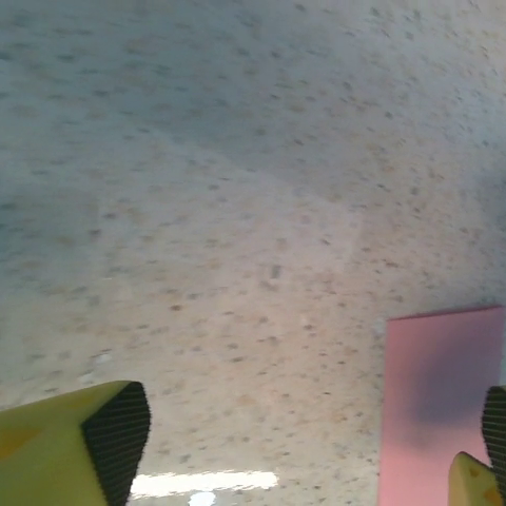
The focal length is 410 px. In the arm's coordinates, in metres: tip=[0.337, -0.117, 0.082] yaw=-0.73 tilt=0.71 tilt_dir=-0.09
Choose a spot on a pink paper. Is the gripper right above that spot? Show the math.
Pink paper: at (442, 355)
Spot straight below the gripper: (207, 332)
Offset right in the image ≈ 0.132 m
Offset up in the image ≈ -0.032 m
Image right, in the arm's axes = (cos(yaw), sin(yaw)) = (cos(-0.73), sin(-0.73)) = (0.745, -0.667)
Image up, in the arm's axes = (-sin(yaw), cos(yaw)) = (0.667, 0.745)
Move = offset right × image right + offset up × image up = 0.132 × (0.745, -0.667) + (-0.032) × (0.667, 0.745) = (0.077, -0.112) m
New position = tip + move = (0.337, -0.117) + (0.077, -0.112) = (0.414, -0.229) m
Distance to move = √(0.077² + (-0.112)²) = 0.136 m
Lined up (within 0.02 m)? 0.136 ≥ 0.02, so no
